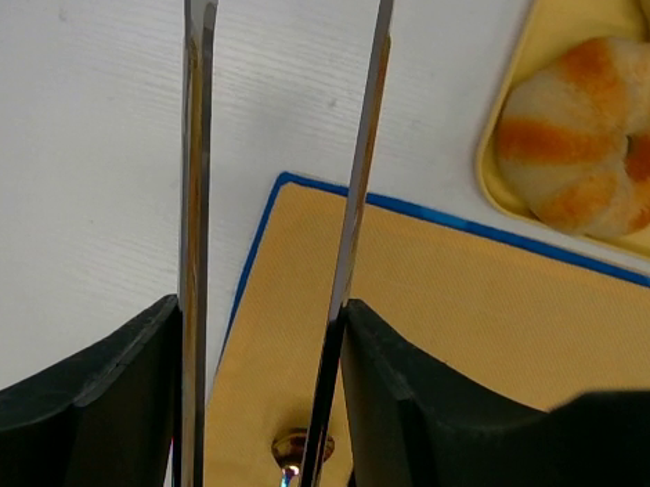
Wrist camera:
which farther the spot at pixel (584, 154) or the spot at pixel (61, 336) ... The spot at pixel (61, 336).
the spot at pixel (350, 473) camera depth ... 37.2 cm.
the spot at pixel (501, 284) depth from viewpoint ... 34.9 cm.
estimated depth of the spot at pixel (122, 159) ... 31.6 cm.
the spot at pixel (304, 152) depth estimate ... 32.4 cm.
